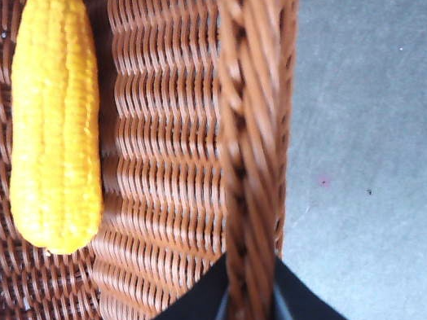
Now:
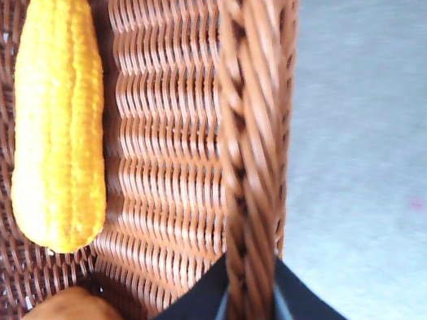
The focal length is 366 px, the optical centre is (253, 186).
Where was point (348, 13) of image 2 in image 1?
hidden
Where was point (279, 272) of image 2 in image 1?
on the gripper
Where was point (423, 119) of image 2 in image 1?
[314, 101]
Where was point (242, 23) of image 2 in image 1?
moved
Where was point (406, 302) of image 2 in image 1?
[332, 275]
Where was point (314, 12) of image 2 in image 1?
hidden
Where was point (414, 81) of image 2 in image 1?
[299, 67]
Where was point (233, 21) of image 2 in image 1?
moved
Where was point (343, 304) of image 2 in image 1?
hidden
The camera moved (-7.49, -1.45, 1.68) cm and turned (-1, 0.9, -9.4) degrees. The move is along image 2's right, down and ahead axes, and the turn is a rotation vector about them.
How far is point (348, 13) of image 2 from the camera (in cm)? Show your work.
Match in image 1: hidden, so can't triangulate
Depth: about 29.2 cm
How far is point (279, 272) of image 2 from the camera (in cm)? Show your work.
Match in image 1: it moves with the camera, so can't triangulate
Depth: about 10.9 cm
